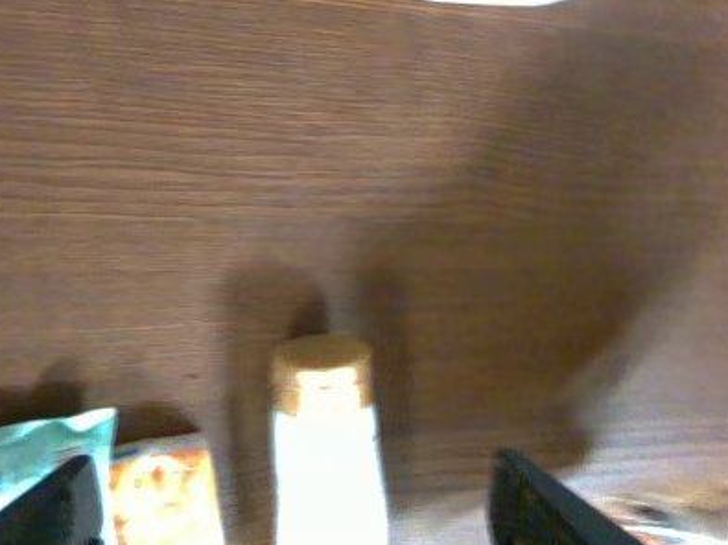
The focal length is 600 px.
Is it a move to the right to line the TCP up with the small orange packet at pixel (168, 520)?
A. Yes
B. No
B. No
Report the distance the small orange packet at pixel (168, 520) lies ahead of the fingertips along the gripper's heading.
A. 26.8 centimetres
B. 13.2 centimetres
B. 13.2 centimetres
